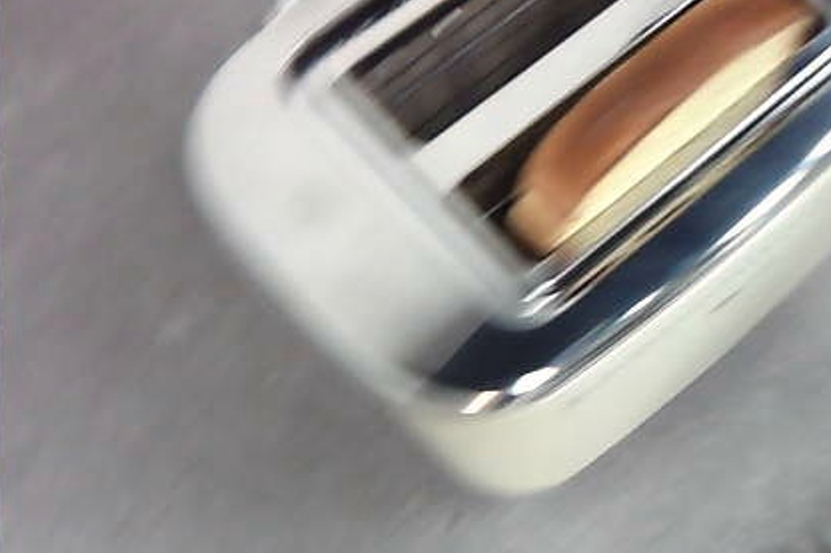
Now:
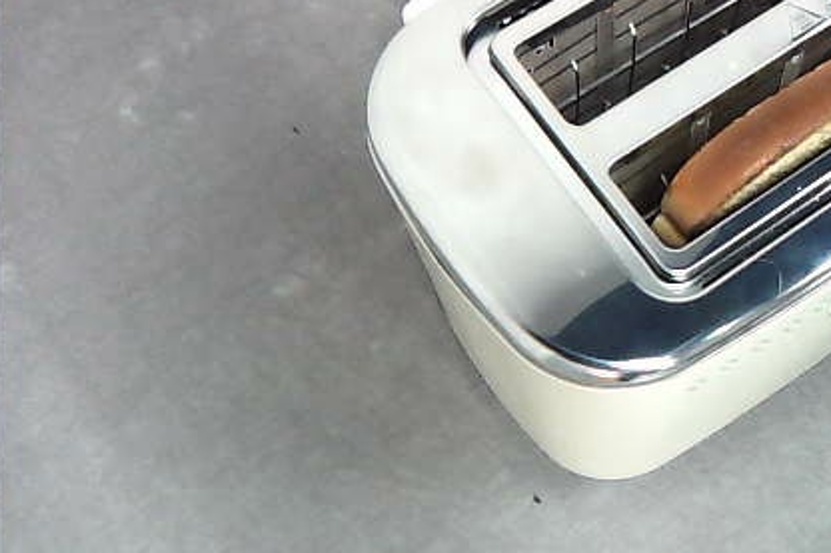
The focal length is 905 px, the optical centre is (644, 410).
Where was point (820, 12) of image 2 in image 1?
[657, 9]
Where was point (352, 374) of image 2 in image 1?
[252, 410]
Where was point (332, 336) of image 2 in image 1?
[228, 373]
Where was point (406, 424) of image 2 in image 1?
[313, 456]
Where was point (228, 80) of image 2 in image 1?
[97, 118]
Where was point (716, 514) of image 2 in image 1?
[638, 516]
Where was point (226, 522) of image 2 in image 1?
out of view
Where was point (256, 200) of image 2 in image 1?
[136, 240]
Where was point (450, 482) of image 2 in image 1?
[363, 511]
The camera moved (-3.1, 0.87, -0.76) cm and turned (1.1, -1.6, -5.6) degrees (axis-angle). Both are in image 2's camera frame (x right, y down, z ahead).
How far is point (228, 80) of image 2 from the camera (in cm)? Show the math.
Match in image 1: (97, 118)
Lens distortion: small
Without the rotation = (97, 118) rotated by (-1.1, 1.6, 5.6) degrees = (164, 92)
Parallax in x = 164 − 228 = -64 px
Pixels from centre = 164 − 644 = -480 px
Depth = (focal length × move right − pixels from centre × move ahead) ÷ parallax = (905 × (-3.1) − (-480) × (-0.76)) ÷ (-64) = (-2805.5 − 364.8) ÷ (-64) = -3170.3 ÷ (-64) = 49.5 cm
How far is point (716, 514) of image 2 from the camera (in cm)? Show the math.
Match in image 1: (638, 516)
Lens distortion: small
Without the rotation = (638, 516) rotated by (-1.1, 1.6, 5.6) degrees = (652, 534)
Parallax in x = 652 − 716 = -64 px
Pixels from centre = 652 − 644 = 8 px
Depth = (focal length × move right − pixels from centre × move ahead) ÷ parallax = (905 × (-3.1) − 8 × (-0.76)) ÷ (-64) = (-2805.5 − (-6.08)) ÷ (-64) = -2799.42 ÷ (-64) = 43.7 cm
